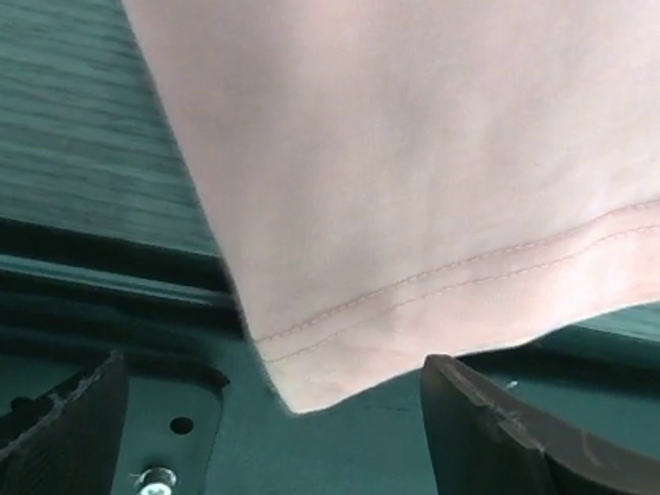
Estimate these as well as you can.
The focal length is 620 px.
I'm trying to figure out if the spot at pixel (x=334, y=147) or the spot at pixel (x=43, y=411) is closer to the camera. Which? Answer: The spot at pixel (x=43, y=411)
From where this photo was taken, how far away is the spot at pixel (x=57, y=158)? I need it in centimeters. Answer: 13.1 centimetres
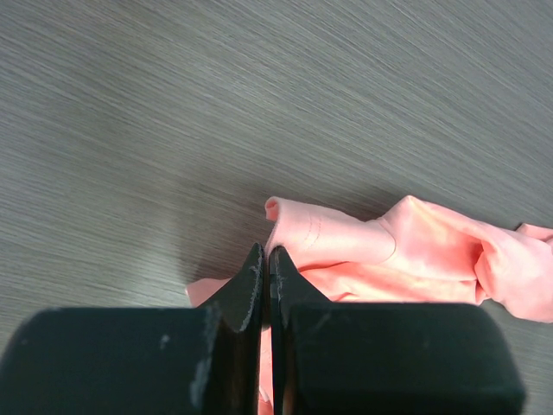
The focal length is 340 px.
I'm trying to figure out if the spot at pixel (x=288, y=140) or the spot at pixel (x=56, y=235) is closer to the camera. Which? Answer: The spot at pixel (x=56, y=235)
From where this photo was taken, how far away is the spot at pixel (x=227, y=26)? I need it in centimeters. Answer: 30.7 centimetres
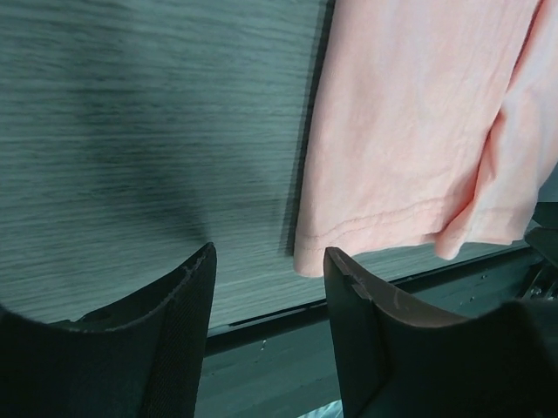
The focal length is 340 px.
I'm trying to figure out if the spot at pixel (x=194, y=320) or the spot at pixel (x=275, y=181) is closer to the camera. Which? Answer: The spot at pixel (x=194, y=320)
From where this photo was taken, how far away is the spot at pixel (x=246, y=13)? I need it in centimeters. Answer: 11.4 centimetres
